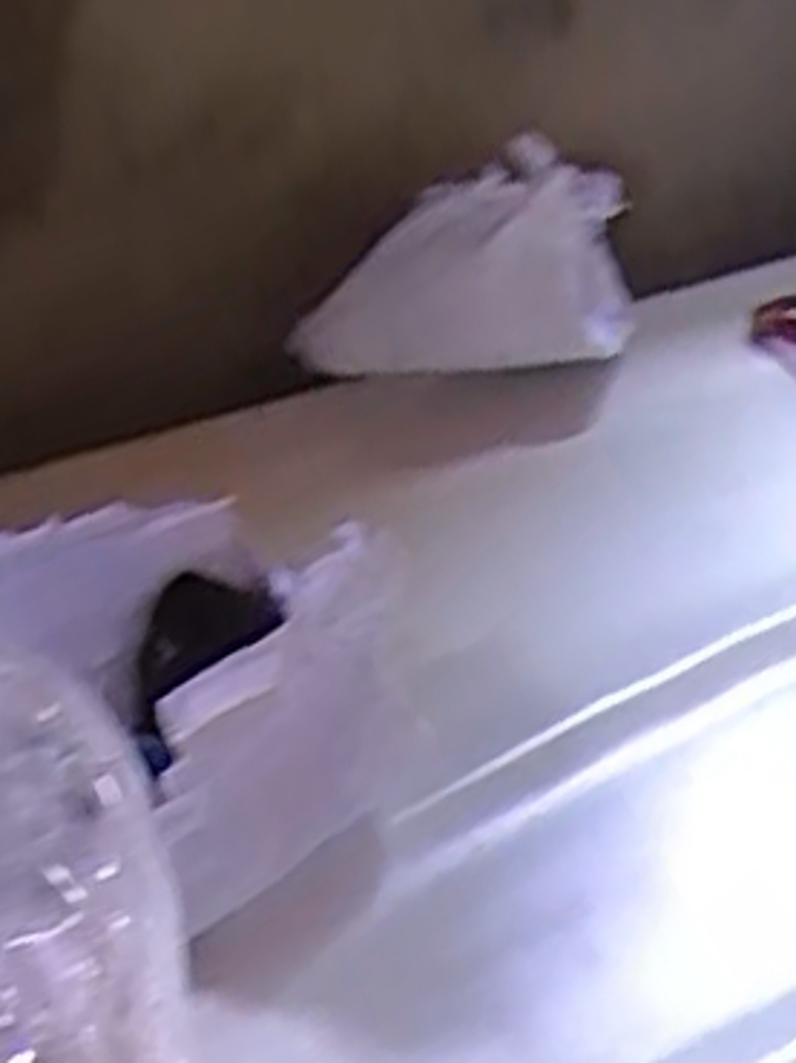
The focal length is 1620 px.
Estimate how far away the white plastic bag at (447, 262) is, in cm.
101.9
